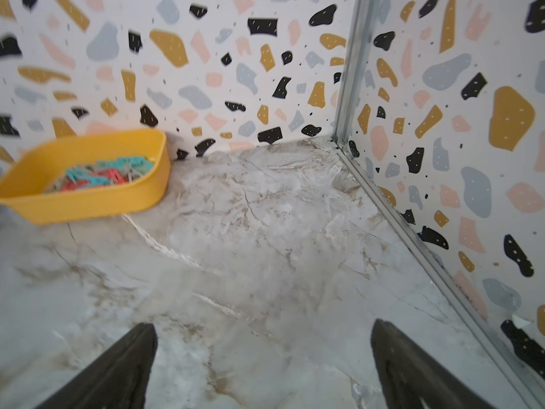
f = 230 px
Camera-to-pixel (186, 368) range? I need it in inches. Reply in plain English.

From the viewpoint of this photo, pixel (186, 368) is 9.4 in away.

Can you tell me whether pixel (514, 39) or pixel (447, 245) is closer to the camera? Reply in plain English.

Comparing pixel (514, 39) and pixel (447, 245), the smaller distance from the camera belongs to pixel (514, 39).

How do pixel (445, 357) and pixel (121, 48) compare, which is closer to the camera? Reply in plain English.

Checking pixel (445, 357) against pixel (121, 48), the one with less depth is pixel (445, 357).

